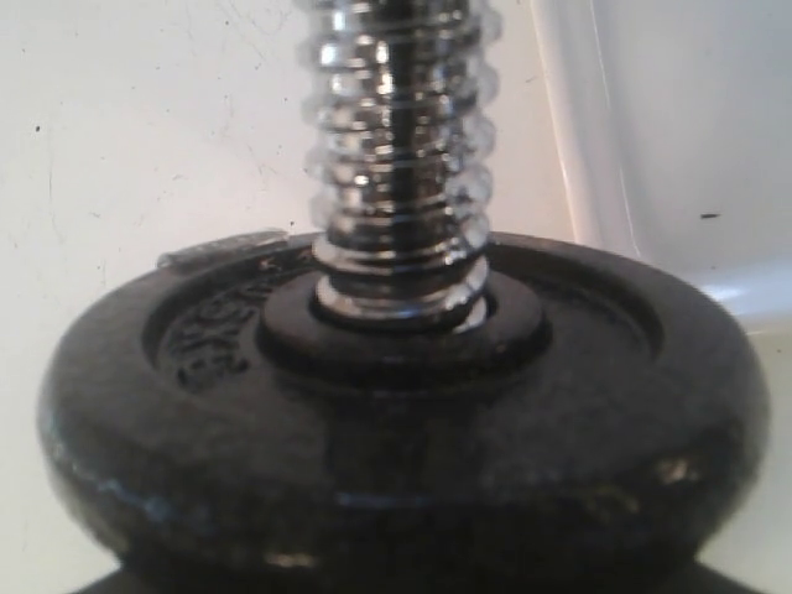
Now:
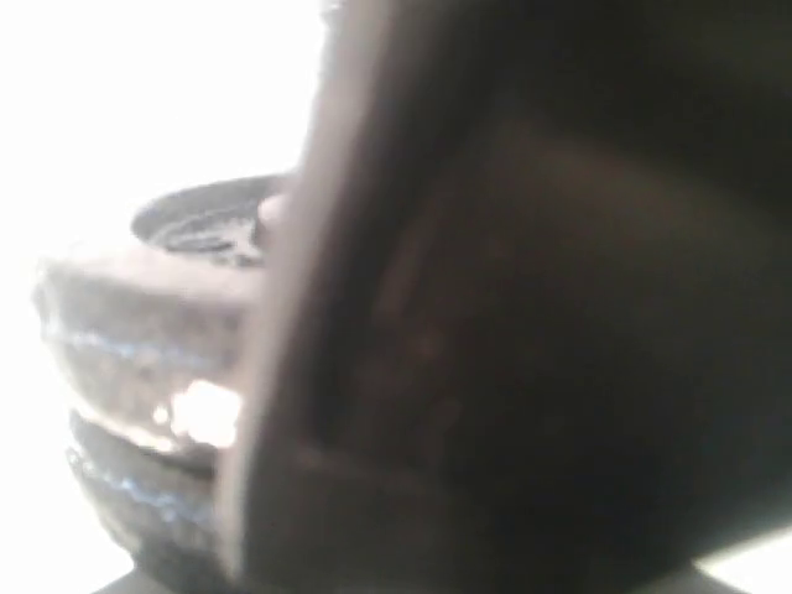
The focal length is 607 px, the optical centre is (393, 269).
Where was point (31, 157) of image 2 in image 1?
out of view
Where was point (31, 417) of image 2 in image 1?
out of view
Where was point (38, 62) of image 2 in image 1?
out of view
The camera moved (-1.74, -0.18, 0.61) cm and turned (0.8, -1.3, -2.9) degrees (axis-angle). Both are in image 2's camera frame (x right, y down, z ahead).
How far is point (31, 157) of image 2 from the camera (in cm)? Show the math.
In image 1: out of view, so can't triangulate
Depth ≈ 22.6 cm
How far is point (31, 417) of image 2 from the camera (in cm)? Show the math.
In image 1: out of view, so can't triangulate
Depth ≈ 22.4 cm
